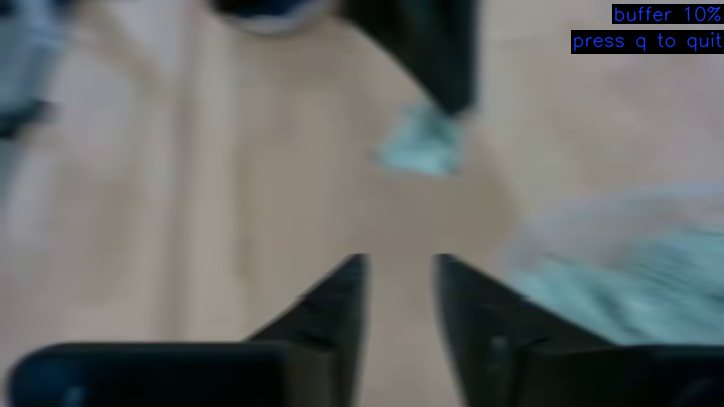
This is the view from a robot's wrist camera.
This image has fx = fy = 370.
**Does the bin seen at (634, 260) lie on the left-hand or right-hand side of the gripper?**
Right.

